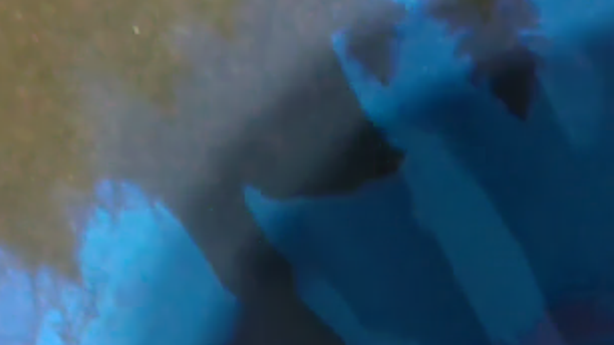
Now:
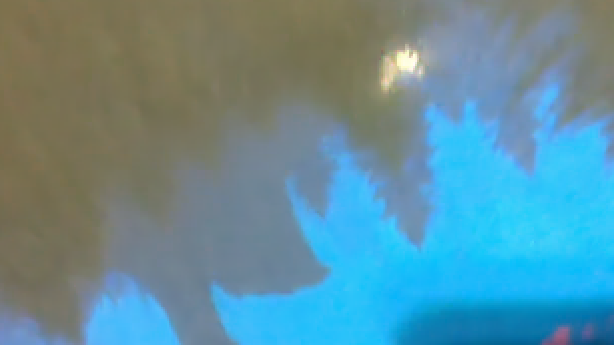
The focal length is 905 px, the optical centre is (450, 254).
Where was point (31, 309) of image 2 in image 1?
out of view
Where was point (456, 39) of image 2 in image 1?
out of view
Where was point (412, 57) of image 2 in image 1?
out of view
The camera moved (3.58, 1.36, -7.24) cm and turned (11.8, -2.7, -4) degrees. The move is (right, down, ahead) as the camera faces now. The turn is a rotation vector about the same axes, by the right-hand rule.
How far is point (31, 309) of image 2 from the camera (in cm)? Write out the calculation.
Match in image 1: out of view, so can't triangulate
Depth ~ 27.4 cm
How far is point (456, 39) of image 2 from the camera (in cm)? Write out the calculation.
Match in image 1: out of view, so can't triangulate
Depth ~ 26.6 cm
